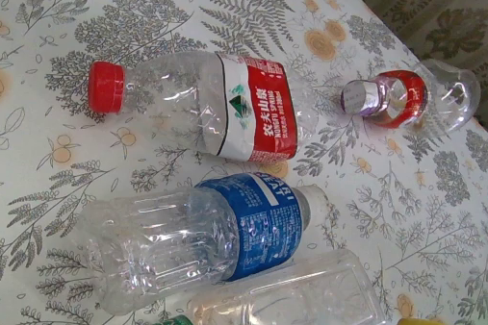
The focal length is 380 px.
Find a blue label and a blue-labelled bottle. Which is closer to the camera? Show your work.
Blue label: at (264, 204), depth ≈ 21.1 cm
Blue-labelled bottle: at (155, 246), depth ≈ 18.0 cm
Compare the depths: 18.0 < 21.1
Answer: blue-labelled bottle
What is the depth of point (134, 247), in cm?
17.5
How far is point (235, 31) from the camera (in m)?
0.35
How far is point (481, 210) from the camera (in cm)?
41.0
